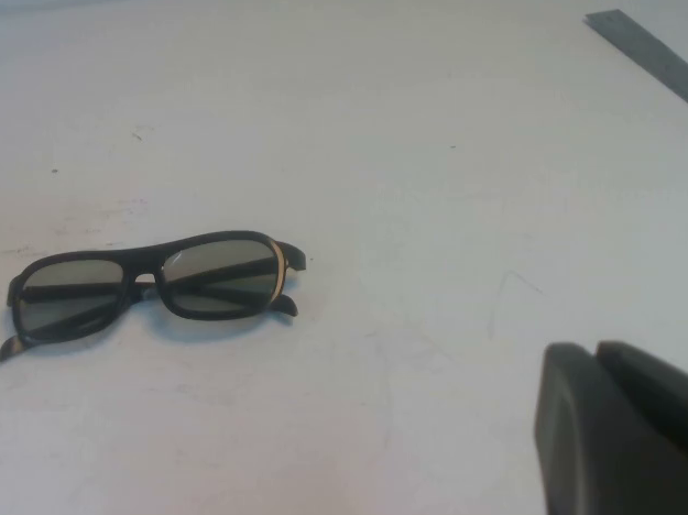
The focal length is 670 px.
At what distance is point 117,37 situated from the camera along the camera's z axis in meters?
0.616

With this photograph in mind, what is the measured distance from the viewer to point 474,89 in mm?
476

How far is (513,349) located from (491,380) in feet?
0.066

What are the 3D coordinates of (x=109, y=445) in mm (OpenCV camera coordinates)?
(-100, 80, 284)

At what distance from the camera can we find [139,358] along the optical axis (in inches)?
12.59

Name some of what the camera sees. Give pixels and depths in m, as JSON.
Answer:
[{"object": "dark grey strip", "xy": [644, 50], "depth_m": 0.492}]

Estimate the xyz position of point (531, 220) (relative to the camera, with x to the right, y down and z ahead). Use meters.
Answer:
(0.101, -0.020, 0.363)

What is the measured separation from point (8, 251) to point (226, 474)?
0.721 feet

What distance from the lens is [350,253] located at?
36.0 centimetres

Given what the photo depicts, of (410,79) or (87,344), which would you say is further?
(410,79)

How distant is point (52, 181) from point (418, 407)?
30.8 cm

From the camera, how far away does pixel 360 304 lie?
33.0 cm

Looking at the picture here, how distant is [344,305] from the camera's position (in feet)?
1.084

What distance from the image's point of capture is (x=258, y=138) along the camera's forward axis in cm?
46.1

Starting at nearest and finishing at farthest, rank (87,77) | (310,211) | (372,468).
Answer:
(372,468) → (310,211) → (87,77)

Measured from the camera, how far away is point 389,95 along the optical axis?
0.485 meters

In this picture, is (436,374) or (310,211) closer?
(436,374)

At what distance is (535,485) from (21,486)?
0.672ft
